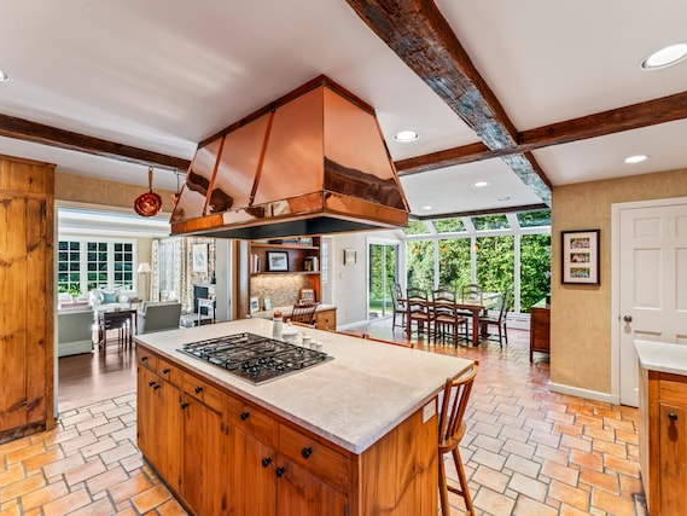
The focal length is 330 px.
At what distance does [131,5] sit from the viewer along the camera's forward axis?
121 centimetres

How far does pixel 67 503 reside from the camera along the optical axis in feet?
6.90

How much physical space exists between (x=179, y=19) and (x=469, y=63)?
1.22 metres

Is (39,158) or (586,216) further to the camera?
(586,216)

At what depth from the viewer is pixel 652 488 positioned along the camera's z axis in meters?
1.81

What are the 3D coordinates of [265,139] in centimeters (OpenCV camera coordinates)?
(-45, -69, 191)

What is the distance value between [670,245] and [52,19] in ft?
15.5

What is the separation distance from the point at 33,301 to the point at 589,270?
5.47 meters

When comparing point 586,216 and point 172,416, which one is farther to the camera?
point 586,216

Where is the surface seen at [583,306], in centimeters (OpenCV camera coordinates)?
(268, 54, 355)

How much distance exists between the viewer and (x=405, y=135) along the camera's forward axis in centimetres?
239

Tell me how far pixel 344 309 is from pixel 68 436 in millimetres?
4736

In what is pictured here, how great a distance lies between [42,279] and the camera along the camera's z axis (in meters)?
3.01

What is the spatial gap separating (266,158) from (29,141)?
1.92 m

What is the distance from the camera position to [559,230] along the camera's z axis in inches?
146

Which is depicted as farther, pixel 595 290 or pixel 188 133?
pixel 595 290

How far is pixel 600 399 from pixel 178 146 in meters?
4.79

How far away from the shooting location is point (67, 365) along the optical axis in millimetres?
4848

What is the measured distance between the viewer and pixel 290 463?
1.33 m

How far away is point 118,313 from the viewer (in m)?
5.68

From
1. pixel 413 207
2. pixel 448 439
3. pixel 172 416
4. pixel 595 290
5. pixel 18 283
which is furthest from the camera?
pixel 413 207

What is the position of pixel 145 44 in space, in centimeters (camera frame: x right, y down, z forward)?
(-85, -92, 143)

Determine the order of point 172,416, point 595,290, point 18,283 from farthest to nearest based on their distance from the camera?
point 595,290, point 18,283, point 172,416
